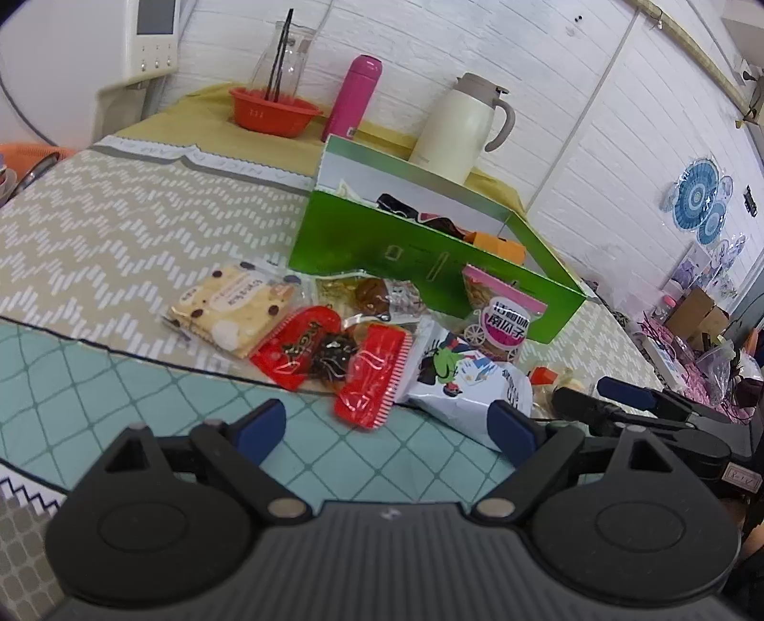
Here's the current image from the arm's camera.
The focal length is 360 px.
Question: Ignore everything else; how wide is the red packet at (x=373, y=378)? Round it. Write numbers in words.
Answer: One inch

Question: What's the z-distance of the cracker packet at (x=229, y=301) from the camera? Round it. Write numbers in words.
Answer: Eight inches

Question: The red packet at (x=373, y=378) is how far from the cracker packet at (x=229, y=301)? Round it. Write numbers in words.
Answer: Four inches

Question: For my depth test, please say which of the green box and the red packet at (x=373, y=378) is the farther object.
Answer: The green box

